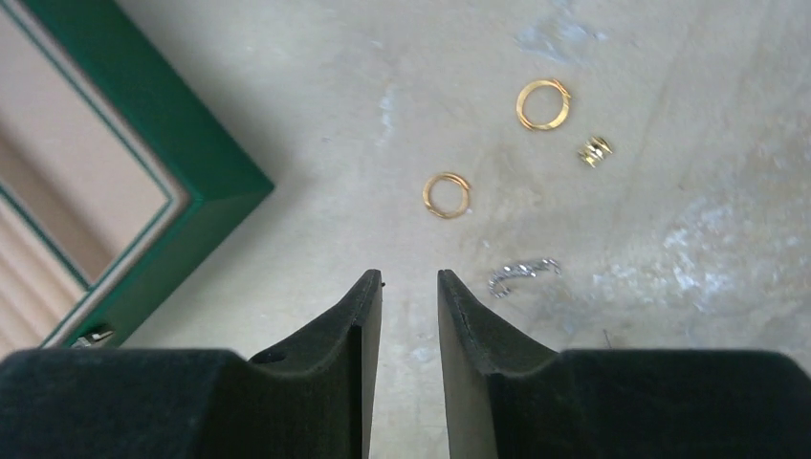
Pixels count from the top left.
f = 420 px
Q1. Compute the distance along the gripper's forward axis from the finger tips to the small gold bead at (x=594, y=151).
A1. 6.6 centimeters

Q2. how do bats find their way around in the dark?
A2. Most bats use echolocation, making calls and listening for the echoes.

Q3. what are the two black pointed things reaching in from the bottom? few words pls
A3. The gripper's fingers

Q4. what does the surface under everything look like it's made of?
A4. It looks like worn, bare concrete.

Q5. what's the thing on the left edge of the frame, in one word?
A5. Box

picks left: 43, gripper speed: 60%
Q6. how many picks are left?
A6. 43 picks

